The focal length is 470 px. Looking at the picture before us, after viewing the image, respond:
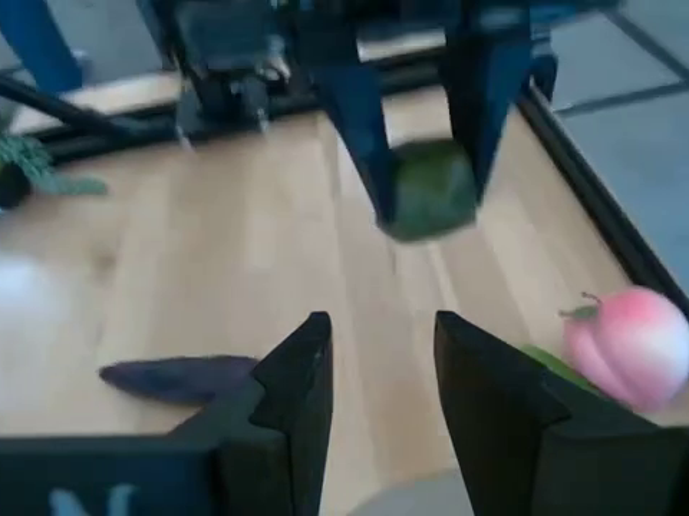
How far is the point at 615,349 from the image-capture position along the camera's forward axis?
30.4 cm

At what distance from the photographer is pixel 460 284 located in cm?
42.0

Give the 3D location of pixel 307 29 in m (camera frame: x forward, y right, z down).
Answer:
(0.176, -0.014, -0.087)

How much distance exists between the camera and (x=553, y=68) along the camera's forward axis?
22.26 inches

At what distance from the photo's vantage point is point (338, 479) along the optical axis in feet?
1.082

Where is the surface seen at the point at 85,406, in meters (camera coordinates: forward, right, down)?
(0.393, -0.220, 0.126)

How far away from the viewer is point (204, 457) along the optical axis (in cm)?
3.5

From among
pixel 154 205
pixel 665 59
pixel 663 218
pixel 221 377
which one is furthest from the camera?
pixel 665 59

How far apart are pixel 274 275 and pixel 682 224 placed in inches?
56.24

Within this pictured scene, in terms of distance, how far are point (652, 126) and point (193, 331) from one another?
6.073ft

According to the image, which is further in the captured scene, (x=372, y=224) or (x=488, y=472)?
(x=372, y=224)

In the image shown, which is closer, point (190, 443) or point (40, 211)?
point (190, 443)

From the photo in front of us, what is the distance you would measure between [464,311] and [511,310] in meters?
0.039

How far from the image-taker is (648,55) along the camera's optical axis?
1976mm

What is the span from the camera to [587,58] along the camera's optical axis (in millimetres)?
2017

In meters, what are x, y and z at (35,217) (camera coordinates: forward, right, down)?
(0.561, -0.375, -0.050)

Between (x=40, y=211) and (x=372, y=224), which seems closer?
(x=372, y=224)

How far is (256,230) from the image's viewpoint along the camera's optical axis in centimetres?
49.8

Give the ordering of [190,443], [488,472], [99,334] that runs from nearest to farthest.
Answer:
1. [190,443]
2. [488,472]
3. [99,334]

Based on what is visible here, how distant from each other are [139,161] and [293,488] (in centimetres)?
61.9

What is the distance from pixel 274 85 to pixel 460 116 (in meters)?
0.466

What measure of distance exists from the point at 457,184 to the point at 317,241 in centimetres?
27.2

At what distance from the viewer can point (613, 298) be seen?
318 millimetres
